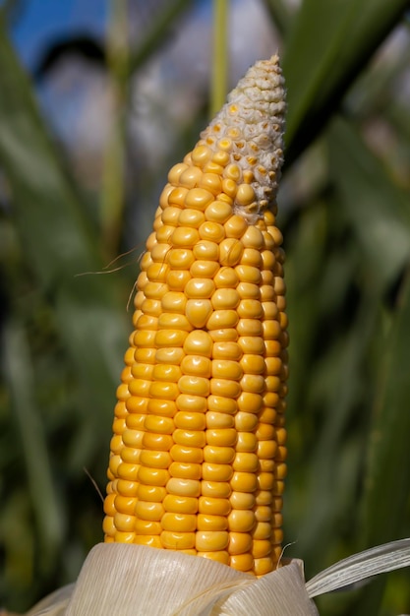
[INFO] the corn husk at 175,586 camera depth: 30.9 centimeters.
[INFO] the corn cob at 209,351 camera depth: 33.0 centimeters.
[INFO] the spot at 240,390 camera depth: 33.2 centimeters.
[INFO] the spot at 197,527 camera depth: 32.8 centimeters.
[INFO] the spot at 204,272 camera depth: 33.0 centimeters.
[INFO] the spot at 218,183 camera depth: 33.3 centimeters.
